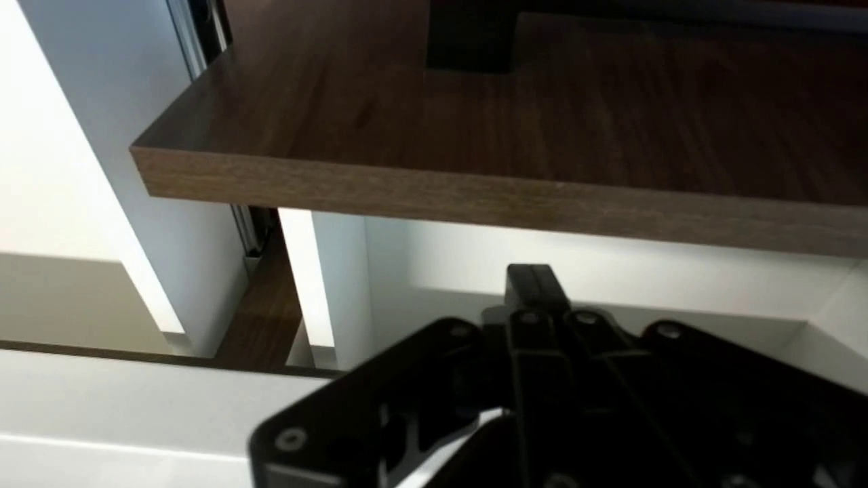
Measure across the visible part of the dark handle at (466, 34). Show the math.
Physical span ≈ 3.3 cm
Opposite edges: (428, 32), (514, 38)
Apparent span = √((514 - 428)² + (38 - 32)²) = 86 px
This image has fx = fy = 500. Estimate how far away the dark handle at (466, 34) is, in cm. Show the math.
Distance from the camera = focal length × physical span / apparent span = 500 × 3.3 / 86 = 19.2 cm
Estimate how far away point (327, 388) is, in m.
0.099
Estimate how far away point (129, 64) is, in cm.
20.0
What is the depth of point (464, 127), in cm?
16.8
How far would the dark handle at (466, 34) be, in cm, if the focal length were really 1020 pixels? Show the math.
Distance from the camera = focal length × physical span / apparent span = 1020 × 3.3 / 86 = 39.1 cm
